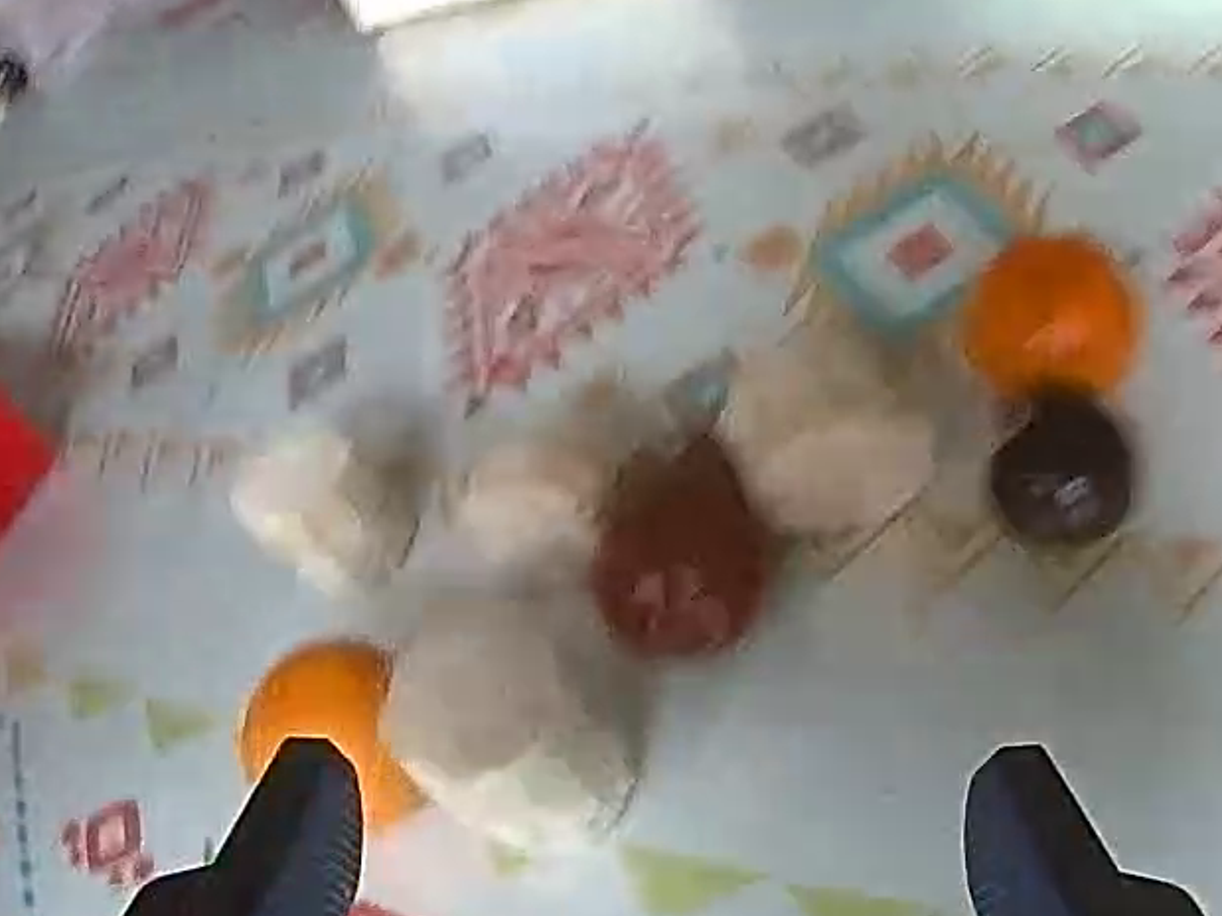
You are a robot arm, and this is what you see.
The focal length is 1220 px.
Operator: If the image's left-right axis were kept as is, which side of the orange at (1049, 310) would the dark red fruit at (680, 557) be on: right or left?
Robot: left
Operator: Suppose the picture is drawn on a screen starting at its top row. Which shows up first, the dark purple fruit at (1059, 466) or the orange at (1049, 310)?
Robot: the orange
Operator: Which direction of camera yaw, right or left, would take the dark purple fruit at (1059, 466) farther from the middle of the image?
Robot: left
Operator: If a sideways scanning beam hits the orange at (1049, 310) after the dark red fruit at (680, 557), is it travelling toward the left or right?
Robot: right
